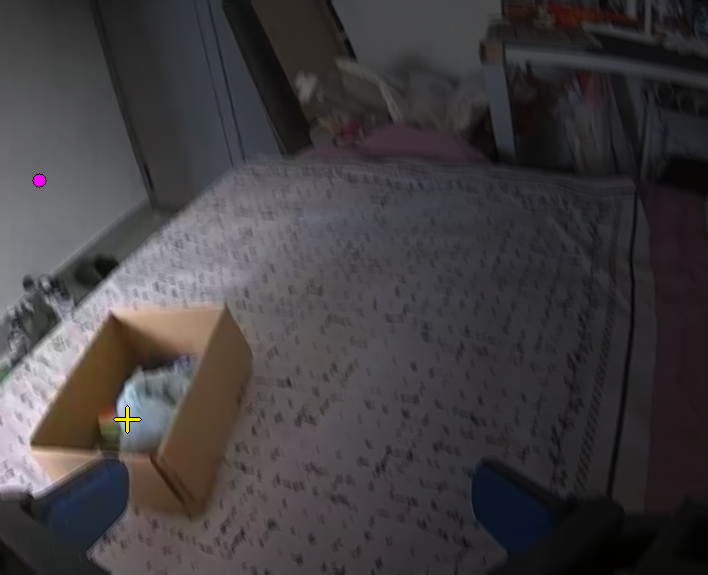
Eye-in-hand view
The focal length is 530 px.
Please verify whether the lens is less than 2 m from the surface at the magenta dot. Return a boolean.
True

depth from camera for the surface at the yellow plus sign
Around 0.44 m.

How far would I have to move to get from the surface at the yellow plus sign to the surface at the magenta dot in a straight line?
Around 1.47 m.

